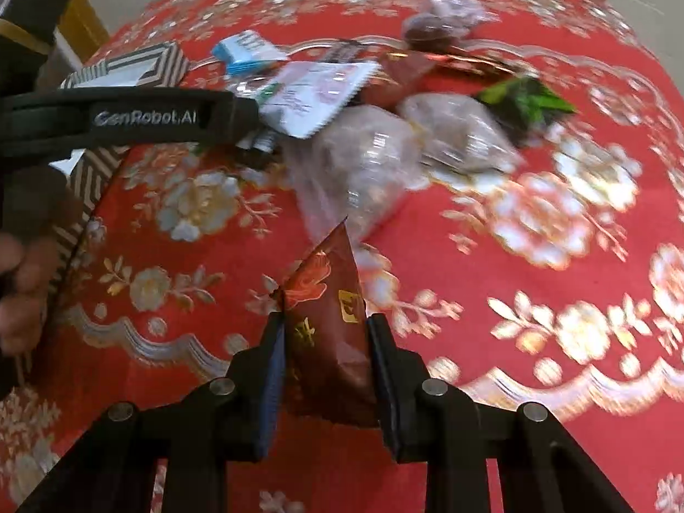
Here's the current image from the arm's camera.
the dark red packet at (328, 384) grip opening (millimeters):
26
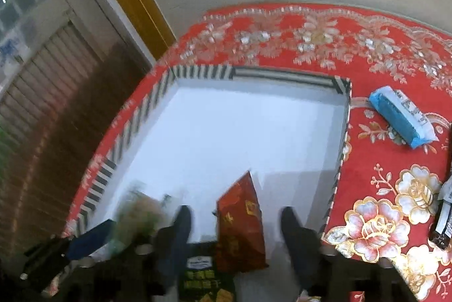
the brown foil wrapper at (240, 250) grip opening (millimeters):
28
